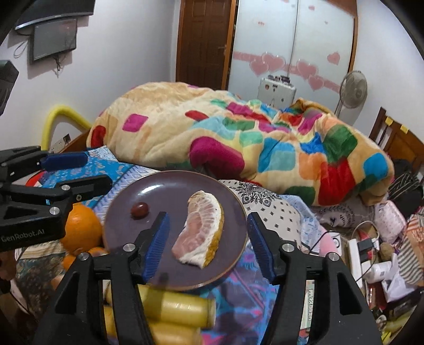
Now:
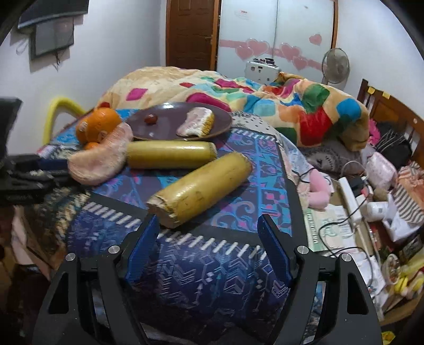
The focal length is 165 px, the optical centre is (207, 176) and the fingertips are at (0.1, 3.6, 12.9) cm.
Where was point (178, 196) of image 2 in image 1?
out of view
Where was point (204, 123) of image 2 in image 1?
[209, 246]
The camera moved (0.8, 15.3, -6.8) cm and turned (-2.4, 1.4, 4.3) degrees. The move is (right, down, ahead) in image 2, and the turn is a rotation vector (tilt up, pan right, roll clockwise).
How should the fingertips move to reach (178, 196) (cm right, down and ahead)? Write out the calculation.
In image 1: out of view, so can't triangulate
Depth by eye ≈ 12.8 cm
Right of the camera = (x - centre x) * depth / focal length = (178 - 207) * 12.8 / 165 = -2.2 cm
Down from the camera = (y - centre y) * depth / focal length = (196 - 176) * 12.8 / 165 = 1.6 cm
From the fingertips = (right, down, depth) - fingertips = (-2.2, 1.6, 12.8) - (0.1, 3.6, 12.9) = (-2.3, -2.0, -0.1) cm
Between the fingers? no
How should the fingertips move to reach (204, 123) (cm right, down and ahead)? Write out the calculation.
In image 1: (209, 246)
Lens distortion: small
Without the rotation = (209, 246) rotated by (2.4, -1.4, -4.3) degrees = (210, 238)
Disparity in y = 238 - 123 = 115 px
Pixels from centre = 238 - 176 = 62 px
Depth = (focal length * move down - pixels from centre * move ahead) / disparity = (165 * 15.3 - 62 * (-6.8)) / 115 = (2524.5 - (-421.6)) / 115 = 2946.1 / 115 = 25.6 cm
Right of the camera ≈ -0.4 cm
Down from the camera ≈ -8.5 cm
From the fingertips = (right, down, depth) - fingertips = (-0.4, -8.5, 25.6) - (0.1, 3.6, 12.9) = (-0.5, -12.1, 12.7) cm
Between the fingers? no
